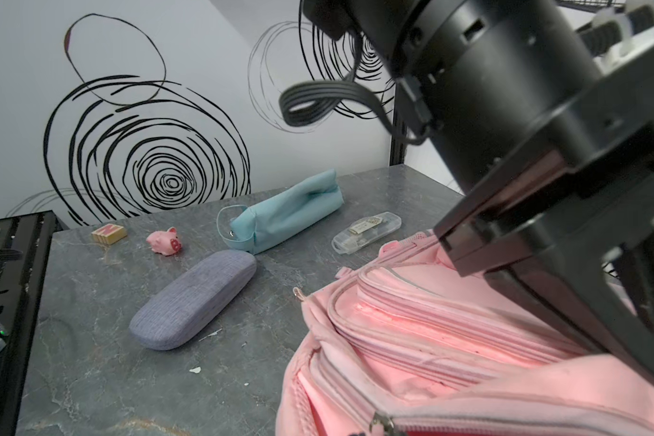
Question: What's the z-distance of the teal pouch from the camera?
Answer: 45.2 cm

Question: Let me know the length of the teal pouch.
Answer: 21.5 cm

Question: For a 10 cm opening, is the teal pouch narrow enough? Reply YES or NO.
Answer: YES

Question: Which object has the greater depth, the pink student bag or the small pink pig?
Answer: the small pink pig

